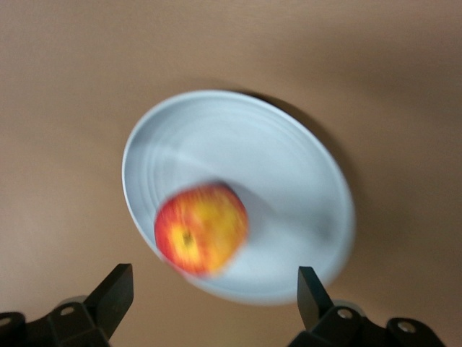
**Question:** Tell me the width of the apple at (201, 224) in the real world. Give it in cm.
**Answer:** 7.5cm wide.

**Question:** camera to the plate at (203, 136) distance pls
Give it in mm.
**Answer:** Maybe 233mm.

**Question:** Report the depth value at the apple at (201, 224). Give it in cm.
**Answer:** It's 20.0cm away.

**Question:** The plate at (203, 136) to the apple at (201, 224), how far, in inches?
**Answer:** About 3.0in, straight-line.

